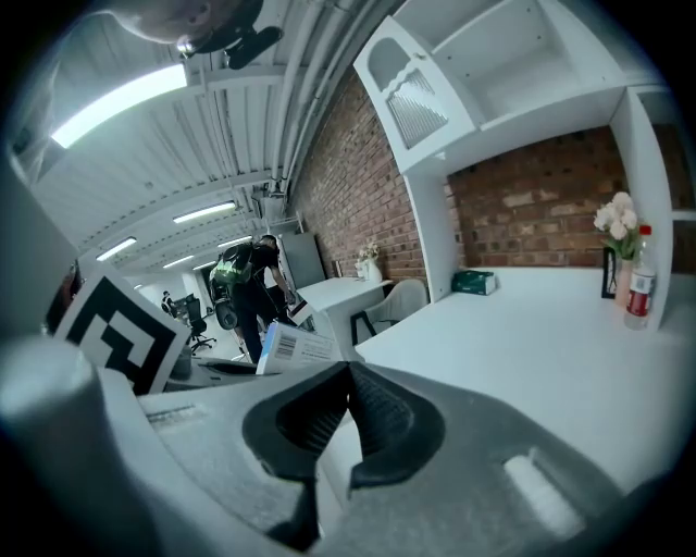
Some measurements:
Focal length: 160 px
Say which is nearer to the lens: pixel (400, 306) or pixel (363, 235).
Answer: Pixel (400, 306)
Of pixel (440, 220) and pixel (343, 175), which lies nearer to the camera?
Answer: Pixel (440, 220)
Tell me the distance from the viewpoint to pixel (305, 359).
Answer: 17.4 centimeters
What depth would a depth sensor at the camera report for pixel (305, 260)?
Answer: 250.1 centimeters
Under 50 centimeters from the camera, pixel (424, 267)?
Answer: No
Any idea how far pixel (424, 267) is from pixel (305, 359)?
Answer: 98.2 centimeters
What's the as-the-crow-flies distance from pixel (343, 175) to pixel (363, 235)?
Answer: 62.0 centimeters
